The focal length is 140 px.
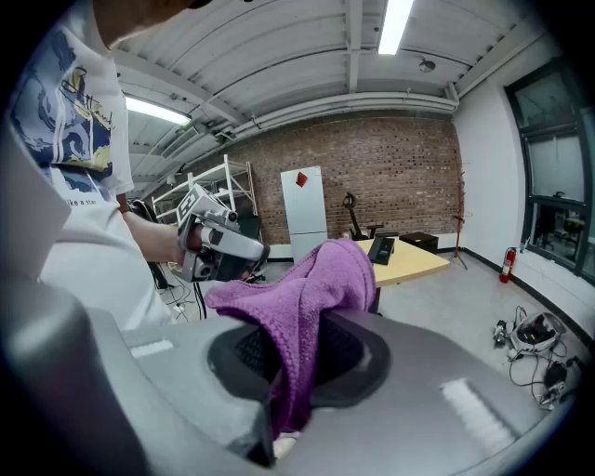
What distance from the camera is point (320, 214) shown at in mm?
1662

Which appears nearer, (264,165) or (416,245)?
(416,245)

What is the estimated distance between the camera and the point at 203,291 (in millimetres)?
1754

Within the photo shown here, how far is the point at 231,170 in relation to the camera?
2092 millimetres

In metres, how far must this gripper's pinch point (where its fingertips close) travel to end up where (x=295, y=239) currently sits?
1.70

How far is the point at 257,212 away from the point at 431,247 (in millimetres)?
2696

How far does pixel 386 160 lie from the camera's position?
1758 mm

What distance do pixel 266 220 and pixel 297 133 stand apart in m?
1.57

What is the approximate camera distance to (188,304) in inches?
58.66

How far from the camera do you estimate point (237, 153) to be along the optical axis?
2262 mm

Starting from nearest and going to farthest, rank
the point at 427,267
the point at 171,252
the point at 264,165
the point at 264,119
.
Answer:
the point at 171,252 < the point at 427,267 < the point at 264,119 < the point at 264,165

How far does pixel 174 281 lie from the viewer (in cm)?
216.6

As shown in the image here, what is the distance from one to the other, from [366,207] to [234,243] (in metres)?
2.20

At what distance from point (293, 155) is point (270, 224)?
1.23 metres

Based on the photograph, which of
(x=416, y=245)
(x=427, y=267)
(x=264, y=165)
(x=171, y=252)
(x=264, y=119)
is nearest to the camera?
(x=171, y=252)

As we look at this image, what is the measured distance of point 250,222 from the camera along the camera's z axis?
168.0 centimetres

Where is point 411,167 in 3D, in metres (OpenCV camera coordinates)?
(1.669, -1.056, 1.673)

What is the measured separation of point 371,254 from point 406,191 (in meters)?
1.84

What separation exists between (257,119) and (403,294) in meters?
2.96

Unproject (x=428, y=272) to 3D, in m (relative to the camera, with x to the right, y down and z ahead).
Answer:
(0.584, 0.161, 0.506)

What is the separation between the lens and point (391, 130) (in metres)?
1.60

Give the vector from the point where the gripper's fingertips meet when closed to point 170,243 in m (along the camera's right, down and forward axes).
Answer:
(-0.209, -0.044, 0.079)

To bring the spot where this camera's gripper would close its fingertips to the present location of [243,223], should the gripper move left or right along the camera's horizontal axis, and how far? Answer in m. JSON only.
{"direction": "left", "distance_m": 0.722}

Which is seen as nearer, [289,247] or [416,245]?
[416,245]

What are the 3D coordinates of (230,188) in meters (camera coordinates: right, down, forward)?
(-0.988, -0.697, 1.801)

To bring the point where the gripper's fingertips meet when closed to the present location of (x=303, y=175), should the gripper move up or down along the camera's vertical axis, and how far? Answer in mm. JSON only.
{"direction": "up", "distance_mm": 789}

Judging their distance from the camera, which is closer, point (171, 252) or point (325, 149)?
point (171, 252)
